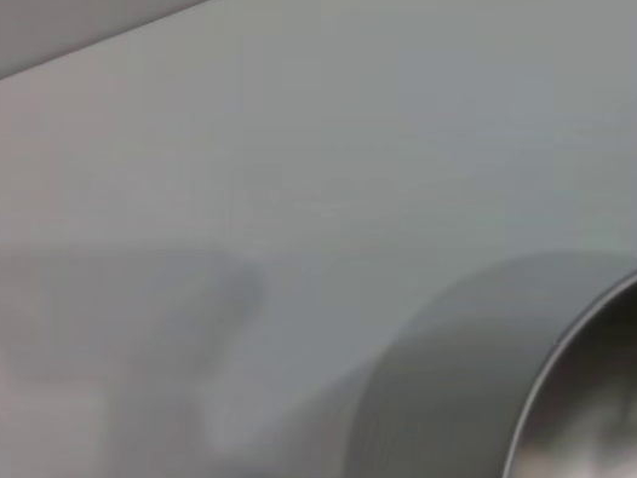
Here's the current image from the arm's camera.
The photo places the surface at [345, 177] at a depth of 34.3 centimetres.
Measured in 3D, the distance from the surface at [168, 433] to the surface at [275, 303] is 6.8 centimetres.
The range from the camera to the surface at [168, 433] is 28.0 centimetres.
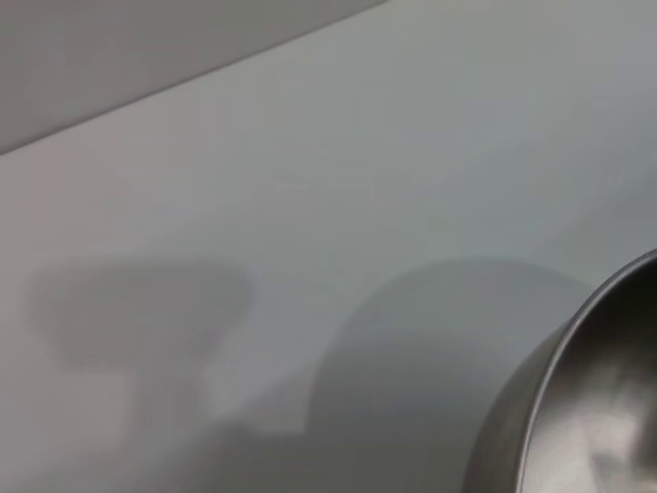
The photo places the surface at [406, 187] at a depth of 39.6 centimetres.
Measured in 3D, the distance from the surface at [87, 363] to the surface at [602, 19] is 44.7 centimetres.
The range from the camera to the surface at [262, 207] is 37.7 centimetres.
